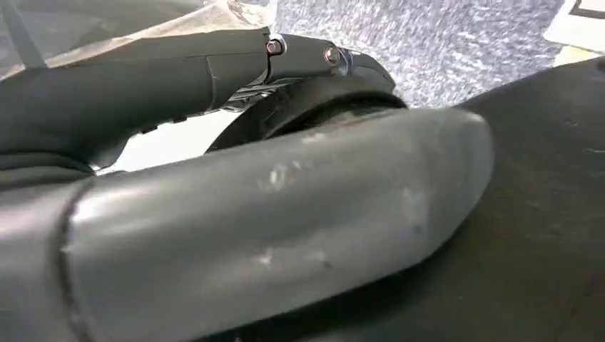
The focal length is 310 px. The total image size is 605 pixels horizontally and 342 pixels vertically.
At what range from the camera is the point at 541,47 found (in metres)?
0.596

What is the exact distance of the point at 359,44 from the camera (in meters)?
0.989

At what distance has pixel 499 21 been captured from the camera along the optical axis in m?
0.651

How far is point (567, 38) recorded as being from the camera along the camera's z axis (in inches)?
21.99

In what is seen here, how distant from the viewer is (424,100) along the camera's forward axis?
2.657 feet

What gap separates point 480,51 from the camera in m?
0.684
